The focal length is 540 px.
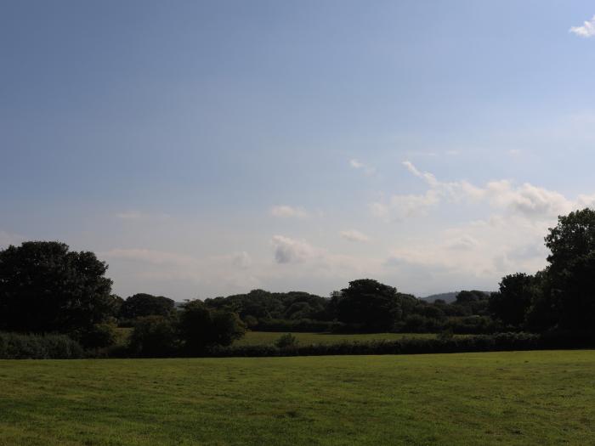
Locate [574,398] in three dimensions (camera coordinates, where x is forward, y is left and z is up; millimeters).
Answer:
(22359, -11467, -7257)

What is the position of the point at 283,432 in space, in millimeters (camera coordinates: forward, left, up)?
(16094, 418, -6263)

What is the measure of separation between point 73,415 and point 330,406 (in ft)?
29.3

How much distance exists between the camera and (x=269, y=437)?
1545 cm

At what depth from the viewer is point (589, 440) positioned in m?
15.9

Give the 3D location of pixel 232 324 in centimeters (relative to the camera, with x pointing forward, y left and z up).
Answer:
(6147, 741, -1162)

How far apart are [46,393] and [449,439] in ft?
49.0

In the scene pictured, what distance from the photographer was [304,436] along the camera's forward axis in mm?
15750

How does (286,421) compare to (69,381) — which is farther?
(69,381)

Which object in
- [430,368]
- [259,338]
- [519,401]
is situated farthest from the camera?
[259,338]

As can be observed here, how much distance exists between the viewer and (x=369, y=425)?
56.9 ft

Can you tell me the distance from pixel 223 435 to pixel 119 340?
49.9 meters

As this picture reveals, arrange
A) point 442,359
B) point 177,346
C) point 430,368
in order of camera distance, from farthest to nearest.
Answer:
point 177,346
point 442,359
point 430,368

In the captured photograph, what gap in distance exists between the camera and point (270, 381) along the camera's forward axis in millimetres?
27391

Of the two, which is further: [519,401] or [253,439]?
[519,401]

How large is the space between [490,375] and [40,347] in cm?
3896

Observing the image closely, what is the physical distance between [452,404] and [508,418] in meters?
2.65

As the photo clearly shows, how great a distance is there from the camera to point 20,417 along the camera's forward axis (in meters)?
16.5

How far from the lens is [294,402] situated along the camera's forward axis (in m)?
20.9

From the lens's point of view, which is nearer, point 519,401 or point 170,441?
point 170,441

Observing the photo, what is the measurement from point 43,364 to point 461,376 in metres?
24.6

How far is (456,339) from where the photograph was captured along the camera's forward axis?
62938 millimetres

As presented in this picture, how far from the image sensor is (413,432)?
16375 mm
